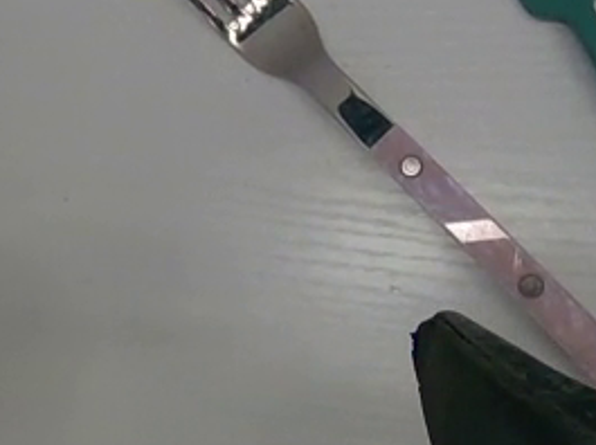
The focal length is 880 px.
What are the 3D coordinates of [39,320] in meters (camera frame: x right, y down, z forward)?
(-0.086, 0.032, 0.284)

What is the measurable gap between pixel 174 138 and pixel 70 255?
5.2 cm

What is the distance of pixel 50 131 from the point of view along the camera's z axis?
0.29m

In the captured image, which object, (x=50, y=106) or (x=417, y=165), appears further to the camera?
(x=50, y=106)

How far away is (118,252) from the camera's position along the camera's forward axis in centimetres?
28.0

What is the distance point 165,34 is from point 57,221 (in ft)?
0.23

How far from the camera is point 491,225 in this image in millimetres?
251

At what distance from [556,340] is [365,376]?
5.4 centimetres

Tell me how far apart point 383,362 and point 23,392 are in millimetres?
119

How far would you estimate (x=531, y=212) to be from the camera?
254mm

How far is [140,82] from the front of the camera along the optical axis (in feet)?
0.93

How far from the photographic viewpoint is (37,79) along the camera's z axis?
291 millimetres

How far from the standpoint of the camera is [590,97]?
253mm

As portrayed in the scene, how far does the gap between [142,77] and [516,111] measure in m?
0.12

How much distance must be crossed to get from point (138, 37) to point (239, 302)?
3.64 inches

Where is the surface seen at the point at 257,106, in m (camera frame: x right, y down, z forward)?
(-0.013, -0.036, 0.273)

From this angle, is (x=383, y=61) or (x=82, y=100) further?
(x=82, y=100)

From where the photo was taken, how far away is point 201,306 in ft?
0.90

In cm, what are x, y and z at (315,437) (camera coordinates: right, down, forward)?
(0.5, 6.4, 26.2)

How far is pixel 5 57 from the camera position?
0.29 m
